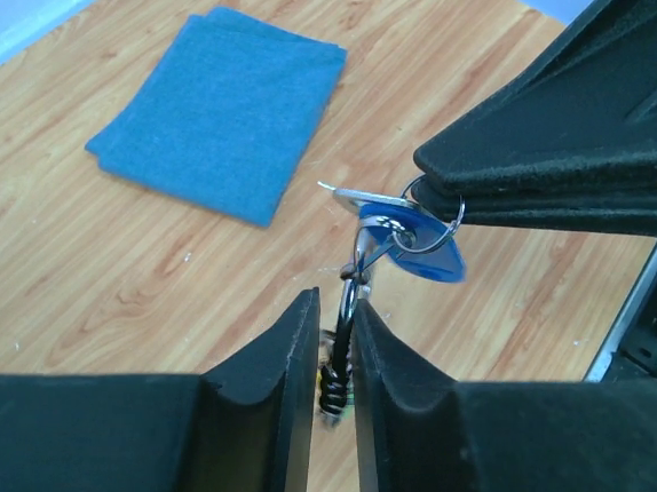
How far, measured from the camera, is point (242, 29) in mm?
524

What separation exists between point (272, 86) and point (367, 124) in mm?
113

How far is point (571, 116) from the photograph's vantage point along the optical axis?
78 mm

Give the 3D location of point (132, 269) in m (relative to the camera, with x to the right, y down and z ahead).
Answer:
(-0.186, 0.022, 0.425)

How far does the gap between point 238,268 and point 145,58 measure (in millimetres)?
299

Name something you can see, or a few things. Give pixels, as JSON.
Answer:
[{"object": "bright blue-headed key", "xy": [428, 258]}, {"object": "keyring", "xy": [348, 314]}]

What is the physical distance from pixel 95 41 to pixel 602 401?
65.1 cm

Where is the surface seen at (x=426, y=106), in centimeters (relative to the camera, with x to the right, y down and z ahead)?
(11.1, -15.8, 50.5)

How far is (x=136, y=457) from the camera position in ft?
0.101

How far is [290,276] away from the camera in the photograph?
0.423 metres

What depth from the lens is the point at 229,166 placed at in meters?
0.451

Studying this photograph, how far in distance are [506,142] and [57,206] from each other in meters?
0.482

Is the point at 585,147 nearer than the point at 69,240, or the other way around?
the point at 585,147

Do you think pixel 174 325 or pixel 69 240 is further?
pixel 69 240

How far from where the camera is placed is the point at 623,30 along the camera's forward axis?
3.50 inches

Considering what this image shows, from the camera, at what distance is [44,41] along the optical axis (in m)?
0.545

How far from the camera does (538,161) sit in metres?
0.075

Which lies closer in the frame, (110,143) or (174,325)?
(174,325)
